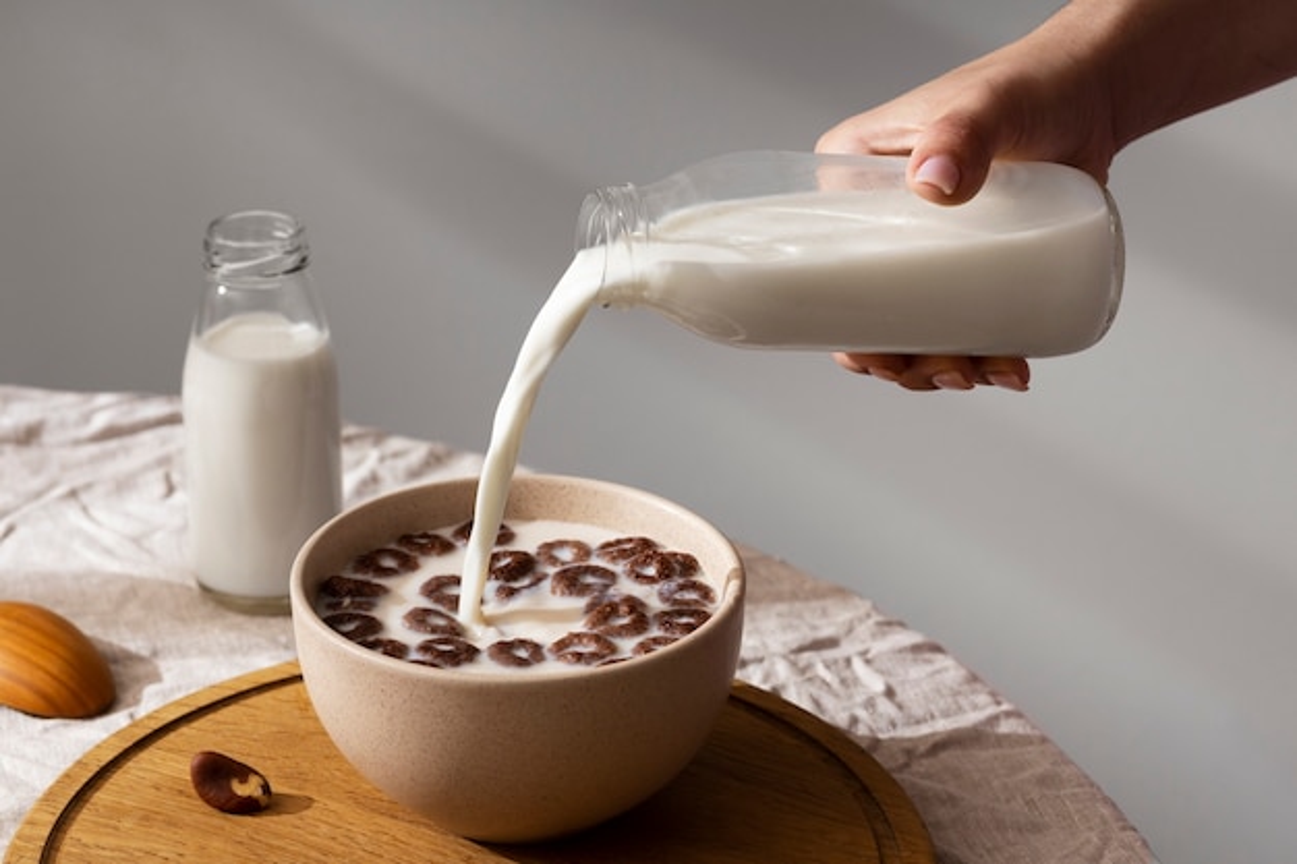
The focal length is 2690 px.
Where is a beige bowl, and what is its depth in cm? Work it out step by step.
Location: (523, 715)
Edge pixels: (307, 682), (730, 678)
Size in pixels = √((730 − 307)² + (682 − 678)²) = 423 px
True size ≈ 13.2 cm
Depth = focal length × true size / size in pixels = 2690 × 13.2 / 423 = 83.9 cm
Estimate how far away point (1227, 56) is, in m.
1.111
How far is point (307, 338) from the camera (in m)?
1.085
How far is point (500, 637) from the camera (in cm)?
88.7
